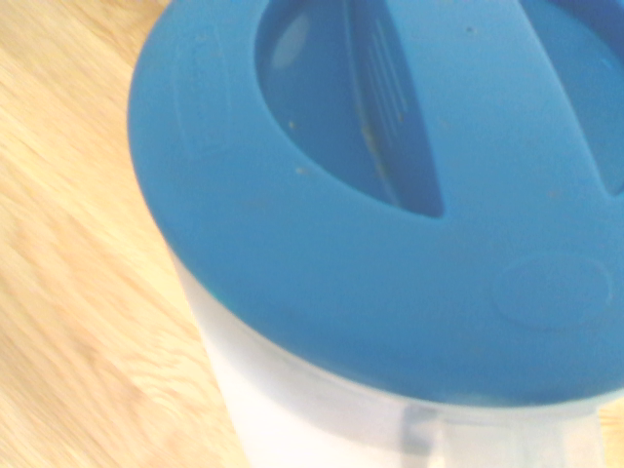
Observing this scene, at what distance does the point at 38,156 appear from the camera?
402mm

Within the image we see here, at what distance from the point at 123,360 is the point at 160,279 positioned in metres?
0.058

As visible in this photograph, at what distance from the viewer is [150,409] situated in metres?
0.389

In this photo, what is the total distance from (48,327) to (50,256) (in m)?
0.046

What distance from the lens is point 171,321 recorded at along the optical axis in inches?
15.74

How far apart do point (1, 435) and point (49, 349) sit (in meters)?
0.058

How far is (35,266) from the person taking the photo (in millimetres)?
390

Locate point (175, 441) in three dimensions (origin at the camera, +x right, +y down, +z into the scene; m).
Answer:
(-0.089, 0.134, 0.389)

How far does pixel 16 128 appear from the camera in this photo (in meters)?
0.403

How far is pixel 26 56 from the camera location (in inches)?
16.23

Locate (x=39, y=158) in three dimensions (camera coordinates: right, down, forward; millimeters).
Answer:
(-184, -52, 402)

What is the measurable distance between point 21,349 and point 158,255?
10.2 centimetres

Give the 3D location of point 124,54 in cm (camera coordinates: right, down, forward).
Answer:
(-13.4, -13.0, 42.5)

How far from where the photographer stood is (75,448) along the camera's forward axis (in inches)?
14.89

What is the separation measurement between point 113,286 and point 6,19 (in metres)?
0.201

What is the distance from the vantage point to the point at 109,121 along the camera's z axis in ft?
1.361

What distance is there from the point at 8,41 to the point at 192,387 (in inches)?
10.63

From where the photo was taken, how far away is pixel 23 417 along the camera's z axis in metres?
0.376
